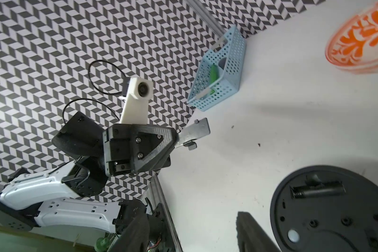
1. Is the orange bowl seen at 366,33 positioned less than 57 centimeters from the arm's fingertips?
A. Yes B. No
A.
